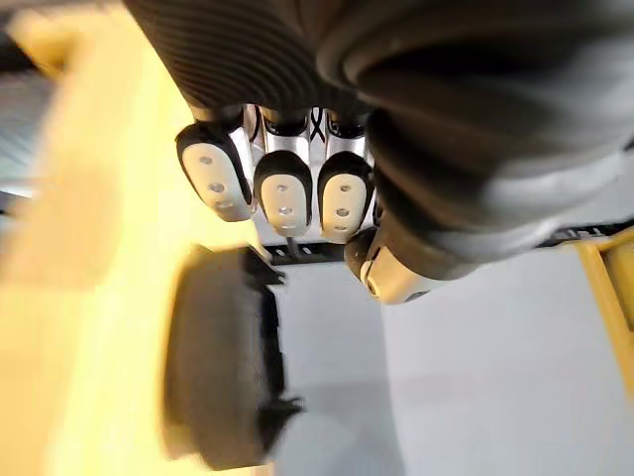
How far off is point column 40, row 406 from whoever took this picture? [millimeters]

It's roughly 126mm from the lens.

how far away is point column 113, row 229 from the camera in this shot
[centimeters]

The camera is 16.0cm from point column 113, row 229.

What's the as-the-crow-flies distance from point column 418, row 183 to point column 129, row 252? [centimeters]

My estimate is 16.7cm.

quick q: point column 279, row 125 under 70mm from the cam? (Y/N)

N

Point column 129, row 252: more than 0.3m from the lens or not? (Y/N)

N

